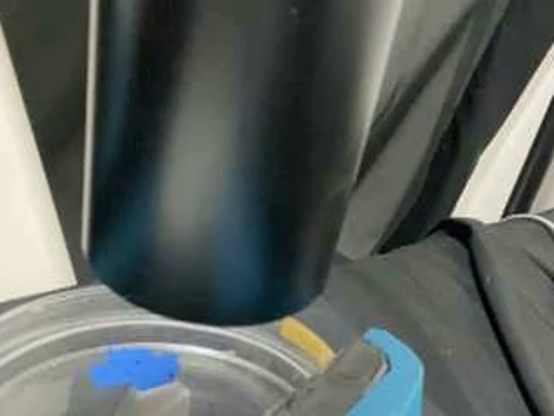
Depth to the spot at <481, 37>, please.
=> Depth: 88.4 cm.
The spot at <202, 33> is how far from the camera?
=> That's 10.8 cm.
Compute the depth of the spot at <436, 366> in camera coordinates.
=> It's about 54.0 cm away.
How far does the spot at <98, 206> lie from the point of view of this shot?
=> Maybe 13.0 cm.
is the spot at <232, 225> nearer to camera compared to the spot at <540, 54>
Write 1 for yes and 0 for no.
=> 1
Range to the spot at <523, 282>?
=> Maybe 64.0 cm.
